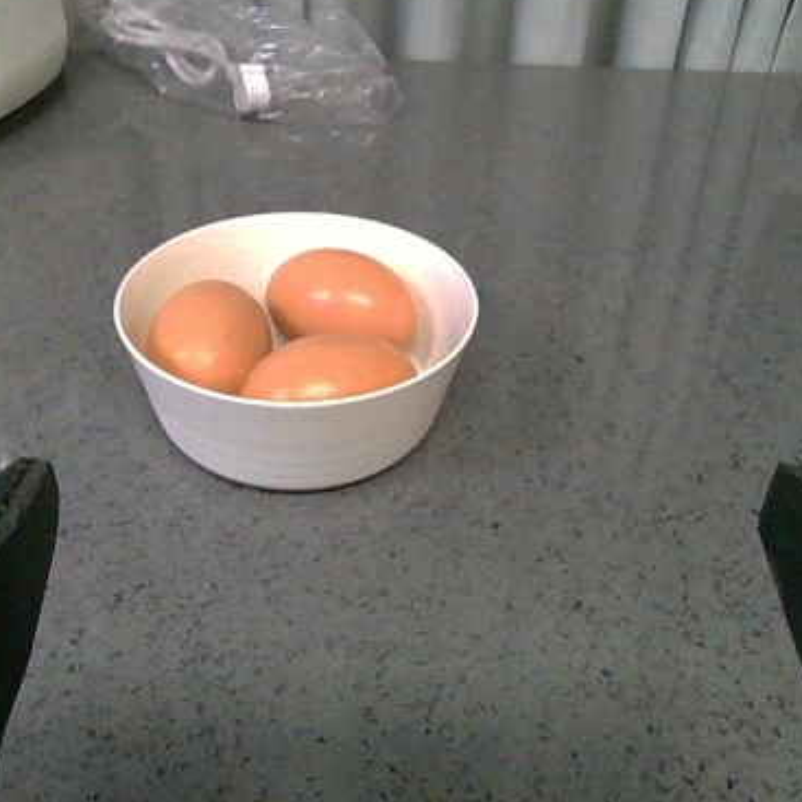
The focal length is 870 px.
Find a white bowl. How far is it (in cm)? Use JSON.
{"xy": [248, 440], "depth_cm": 25.0}
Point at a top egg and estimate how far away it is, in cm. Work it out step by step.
Location: (326, 291)
Opposite edges: (267, 289), (413, 303)
Apparent size = √((413 − 267)² + (303 − 289)²) = 147 px
Actual size ≈ 5.3 cm
Distance from the camera = focal length × actual size / apparent size = 870 × 5.3 / 147 = 31.4 cm
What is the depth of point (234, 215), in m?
0.447
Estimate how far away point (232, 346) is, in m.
0.277
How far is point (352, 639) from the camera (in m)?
0.228
